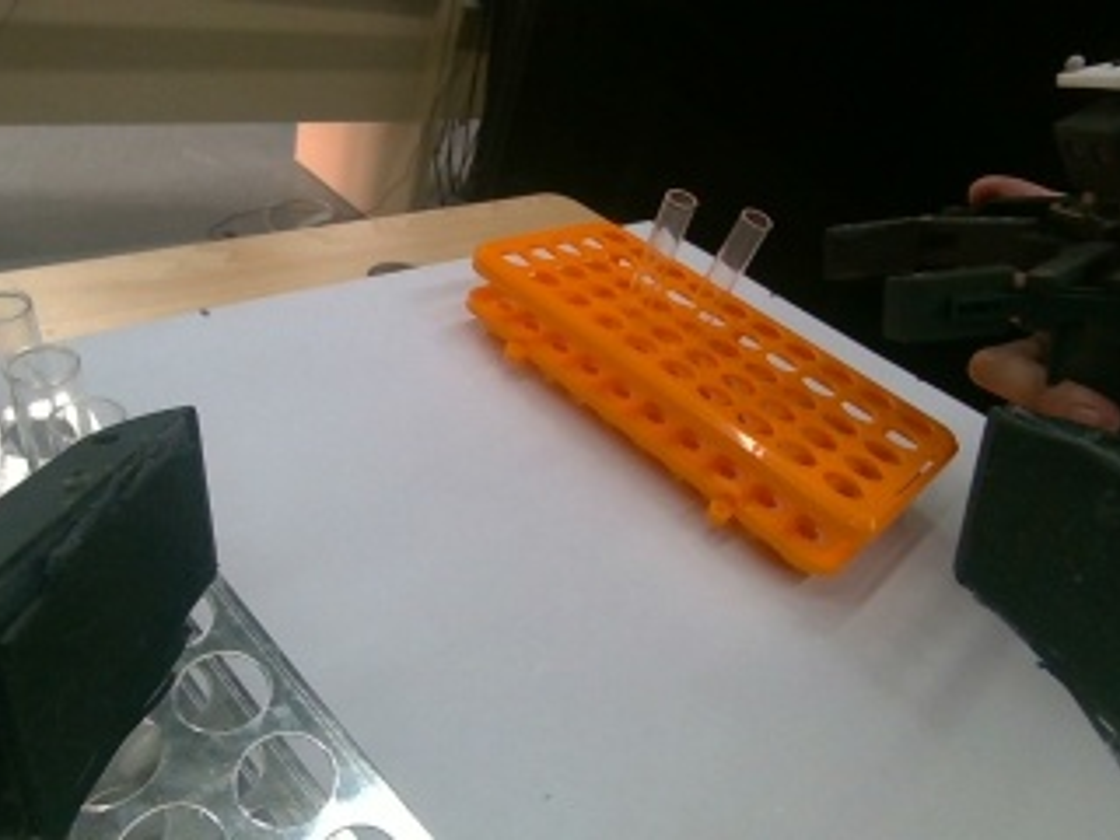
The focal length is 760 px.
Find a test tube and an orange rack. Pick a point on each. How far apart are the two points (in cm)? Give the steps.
Test tube: at (754, 222), depth: about 35.3 cm
Orange rack: at (806, 449), depth: about 33.4 cm
Difference in the image plane: about 10.6 cm
Depth difference = 35.3 - 33.4 = 1.9 cm
Straight-line distance = sqrt(difference in the image plane^2 + depth difference^2) = sqrt(10.6^2 + 1.9^2) = 10.8 cm
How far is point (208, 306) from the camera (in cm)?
43.2
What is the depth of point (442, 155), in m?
1.812
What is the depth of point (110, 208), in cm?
179.8
